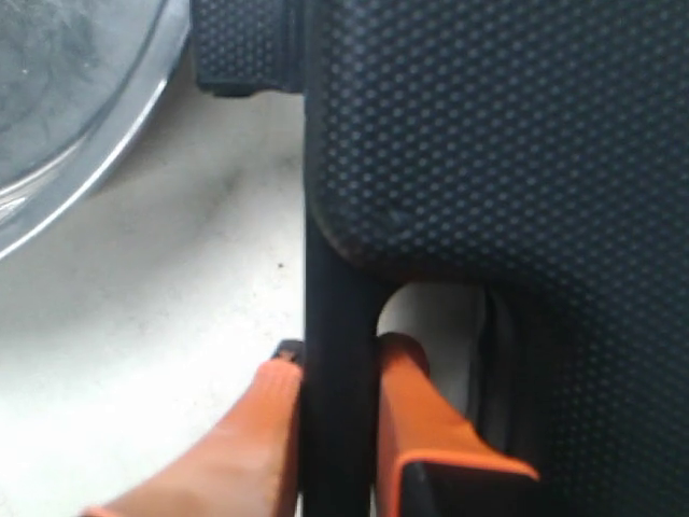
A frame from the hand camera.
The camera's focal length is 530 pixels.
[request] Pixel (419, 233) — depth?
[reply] Roughly 8.4 cm from the viewpoint.
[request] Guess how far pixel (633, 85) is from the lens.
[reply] The camera is 8.1 cm from pixel (633, 85).
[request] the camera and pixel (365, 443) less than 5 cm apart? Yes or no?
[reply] no
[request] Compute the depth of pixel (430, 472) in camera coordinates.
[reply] It's 6.9 cm away.
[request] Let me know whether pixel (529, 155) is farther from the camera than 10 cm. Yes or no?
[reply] no
